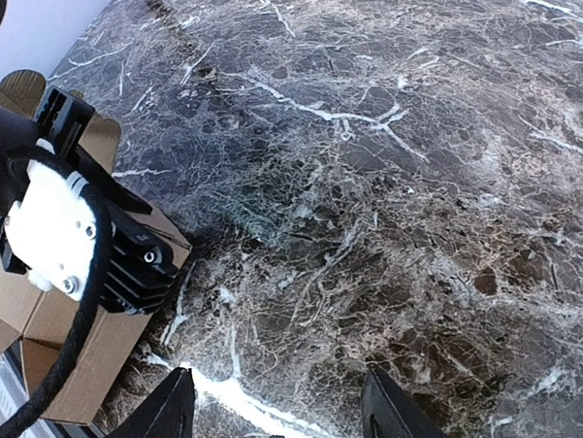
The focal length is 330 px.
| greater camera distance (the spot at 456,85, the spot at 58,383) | the spot at 456,85 |
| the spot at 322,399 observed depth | 0.184 meters |
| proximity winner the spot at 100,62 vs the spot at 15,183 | the spot at 15,183 |
